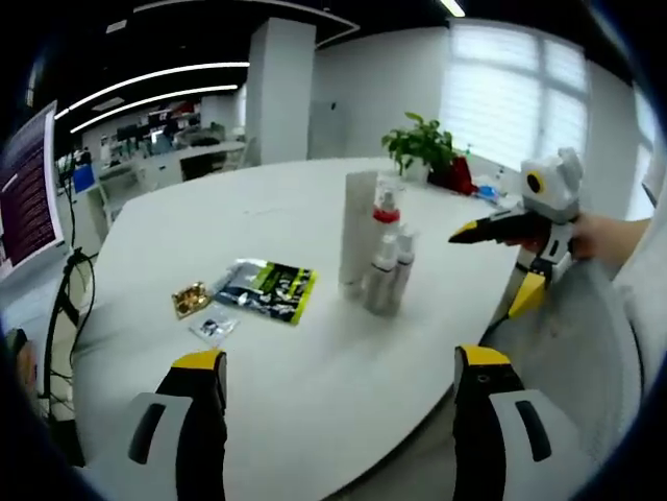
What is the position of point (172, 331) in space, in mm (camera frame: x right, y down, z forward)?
(-241, 119, 239)

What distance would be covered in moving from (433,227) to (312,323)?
46.5 cm

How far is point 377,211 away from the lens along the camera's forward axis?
30.1 cm

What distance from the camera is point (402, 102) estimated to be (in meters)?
2.275

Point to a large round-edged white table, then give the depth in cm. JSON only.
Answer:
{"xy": [313, 344], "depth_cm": 26.4}

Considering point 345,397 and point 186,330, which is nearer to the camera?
point 345,397

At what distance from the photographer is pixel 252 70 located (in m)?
2.167

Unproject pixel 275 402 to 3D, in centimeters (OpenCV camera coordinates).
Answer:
(-6.8, 16.5, 19.1)

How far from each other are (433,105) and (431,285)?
101.16 inches

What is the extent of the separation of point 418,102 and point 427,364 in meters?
2.823

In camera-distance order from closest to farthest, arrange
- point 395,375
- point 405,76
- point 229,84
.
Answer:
point 395,375
point 405,76
point 229,84

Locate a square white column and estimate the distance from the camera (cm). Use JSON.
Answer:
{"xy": [279, 89], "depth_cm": 227.1}

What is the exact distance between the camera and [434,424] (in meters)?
0.187

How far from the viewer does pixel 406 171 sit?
104.1 centimetres

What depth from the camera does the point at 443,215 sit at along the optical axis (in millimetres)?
690

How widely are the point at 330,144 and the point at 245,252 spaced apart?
346.8cm

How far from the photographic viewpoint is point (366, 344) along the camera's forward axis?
0.268 m

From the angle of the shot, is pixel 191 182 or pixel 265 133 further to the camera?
pixel 265 133

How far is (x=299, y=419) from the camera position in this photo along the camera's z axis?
178mm
